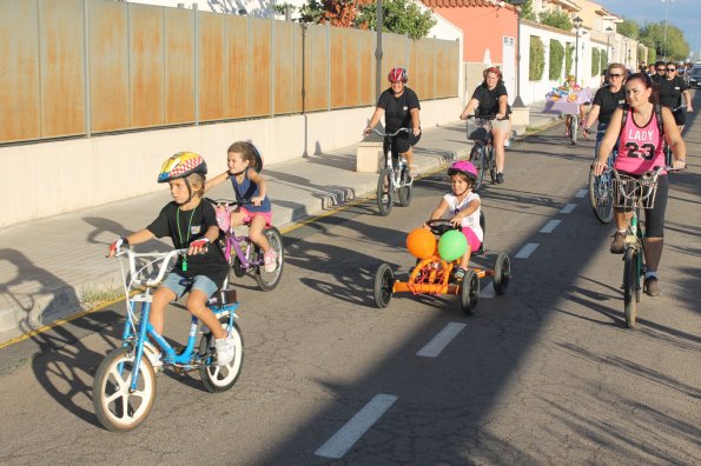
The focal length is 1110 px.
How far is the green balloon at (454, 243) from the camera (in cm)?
914.8
